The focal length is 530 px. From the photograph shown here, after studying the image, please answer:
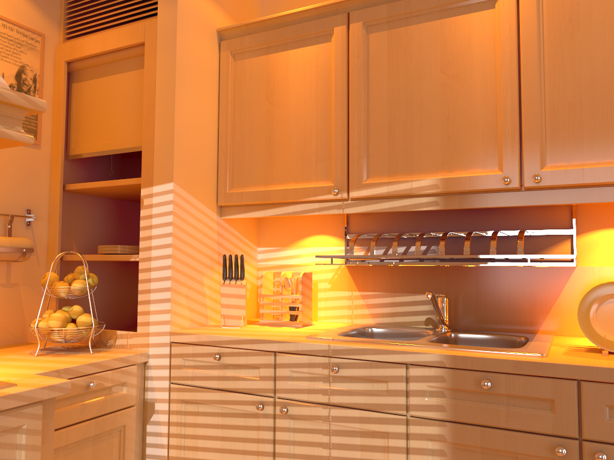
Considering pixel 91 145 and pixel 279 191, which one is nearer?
pixel 279 191

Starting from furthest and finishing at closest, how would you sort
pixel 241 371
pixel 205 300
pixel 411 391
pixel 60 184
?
pixel 60 184 → pixel 205 300 → pixel 241 371 → pixel 411 391

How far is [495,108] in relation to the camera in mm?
1757

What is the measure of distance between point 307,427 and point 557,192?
1.09 meters

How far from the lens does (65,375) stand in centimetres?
168

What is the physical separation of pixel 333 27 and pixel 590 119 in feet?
3.19

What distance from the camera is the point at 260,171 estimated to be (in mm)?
2164

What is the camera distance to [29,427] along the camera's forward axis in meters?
1.41

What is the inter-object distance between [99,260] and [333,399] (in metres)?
1.17

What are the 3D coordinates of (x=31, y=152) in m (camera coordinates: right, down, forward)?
(-1.17, -0.33, 2.26)

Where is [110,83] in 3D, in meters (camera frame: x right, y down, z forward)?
(-0.85, -0.63, 2.29)

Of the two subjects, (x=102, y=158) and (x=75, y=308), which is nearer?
(x=75, y=308)

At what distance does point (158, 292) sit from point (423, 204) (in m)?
1.03

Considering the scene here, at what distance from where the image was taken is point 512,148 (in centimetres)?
171

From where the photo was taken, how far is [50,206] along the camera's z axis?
2.32 meters

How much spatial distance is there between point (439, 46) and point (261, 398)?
4.44 feet

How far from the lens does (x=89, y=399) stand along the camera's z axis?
1.78 meters

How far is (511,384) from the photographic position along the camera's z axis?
1.43 m

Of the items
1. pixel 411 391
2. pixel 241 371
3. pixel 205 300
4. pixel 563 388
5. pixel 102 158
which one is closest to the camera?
pixel 563 388

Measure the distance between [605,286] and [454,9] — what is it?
1.04 meters

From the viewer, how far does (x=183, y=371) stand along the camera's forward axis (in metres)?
1.93

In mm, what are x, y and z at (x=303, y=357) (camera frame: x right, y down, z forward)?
(-13, 413, 1715)

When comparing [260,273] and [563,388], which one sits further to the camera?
[260,273]
